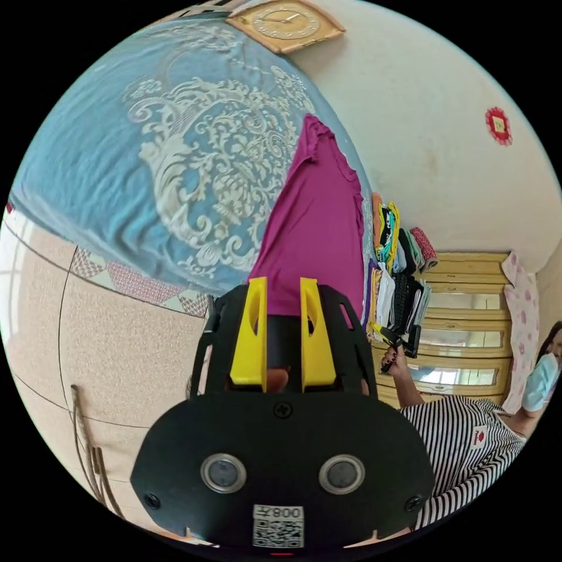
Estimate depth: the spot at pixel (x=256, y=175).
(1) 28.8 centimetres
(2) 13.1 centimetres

1

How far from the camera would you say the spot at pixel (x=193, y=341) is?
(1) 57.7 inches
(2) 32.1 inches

2

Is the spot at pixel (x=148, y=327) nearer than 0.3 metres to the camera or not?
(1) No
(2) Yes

1

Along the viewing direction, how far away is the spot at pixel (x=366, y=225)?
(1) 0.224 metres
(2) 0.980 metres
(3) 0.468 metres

2

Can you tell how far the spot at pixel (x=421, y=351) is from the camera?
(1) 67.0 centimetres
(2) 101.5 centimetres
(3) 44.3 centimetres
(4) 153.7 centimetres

4

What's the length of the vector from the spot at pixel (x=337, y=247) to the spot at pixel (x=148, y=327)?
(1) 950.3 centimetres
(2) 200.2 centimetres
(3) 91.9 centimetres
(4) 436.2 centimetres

3

